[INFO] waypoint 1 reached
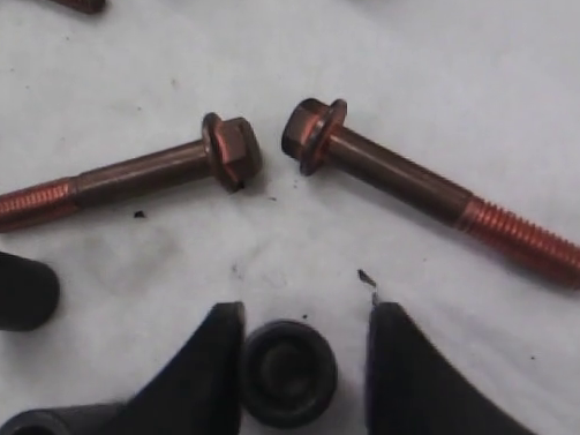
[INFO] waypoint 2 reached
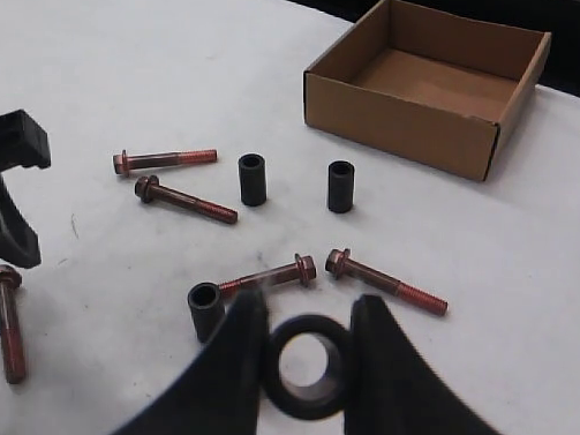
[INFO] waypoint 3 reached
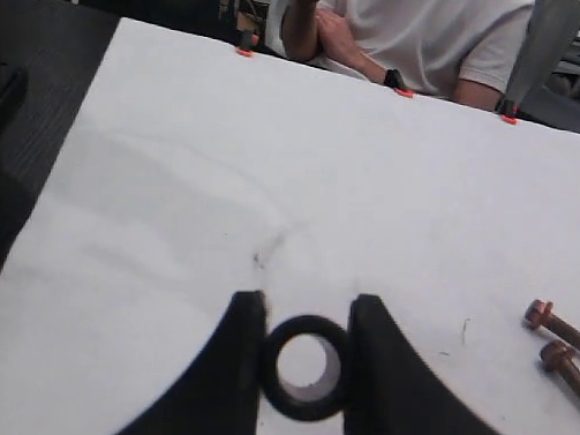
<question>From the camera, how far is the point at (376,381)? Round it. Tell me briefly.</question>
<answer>Close to 9 cm.</answer>
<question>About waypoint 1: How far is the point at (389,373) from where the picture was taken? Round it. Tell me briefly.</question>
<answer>9 cm, roughly.</answer>
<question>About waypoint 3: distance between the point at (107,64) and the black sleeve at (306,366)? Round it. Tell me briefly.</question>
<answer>approx 34 cm</answer>
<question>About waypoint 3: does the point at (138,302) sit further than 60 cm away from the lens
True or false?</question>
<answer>false</answer>
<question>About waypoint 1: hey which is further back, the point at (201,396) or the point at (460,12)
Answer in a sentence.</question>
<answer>I think the point at (460,12).</answer>
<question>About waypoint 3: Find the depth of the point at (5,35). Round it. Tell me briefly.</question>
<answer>Estimated at 47 cm.</answer>
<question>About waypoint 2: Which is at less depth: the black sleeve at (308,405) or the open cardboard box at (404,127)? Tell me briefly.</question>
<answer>Going with the black sleeve.</answer>
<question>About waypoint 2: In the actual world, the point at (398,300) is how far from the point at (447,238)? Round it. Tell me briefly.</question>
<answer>Somewhere around 6 cm.</answer>
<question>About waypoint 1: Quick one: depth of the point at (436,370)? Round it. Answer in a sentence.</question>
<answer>It's about 8 cm away.</answer>
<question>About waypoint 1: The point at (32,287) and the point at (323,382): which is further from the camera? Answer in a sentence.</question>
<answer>The point at (32,287) is the farther one.</answer>
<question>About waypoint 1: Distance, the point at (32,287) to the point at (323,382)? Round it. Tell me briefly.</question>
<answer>Around 7 cm.</answer>
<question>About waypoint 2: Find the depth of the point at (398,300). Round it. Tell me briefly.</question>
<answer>Maybe 32 cm.</answer>
